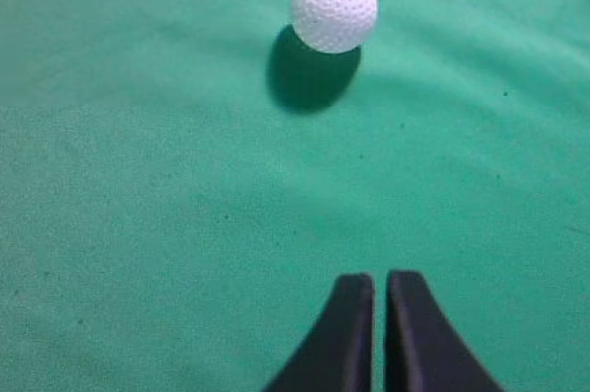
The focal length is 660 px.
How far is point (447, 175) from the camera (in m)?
0.274
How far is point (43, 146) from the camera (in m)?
0.263
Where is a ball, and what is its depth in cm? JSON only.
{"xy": [334, 3], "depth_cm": 25.8}
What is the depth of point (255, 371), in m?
0.248
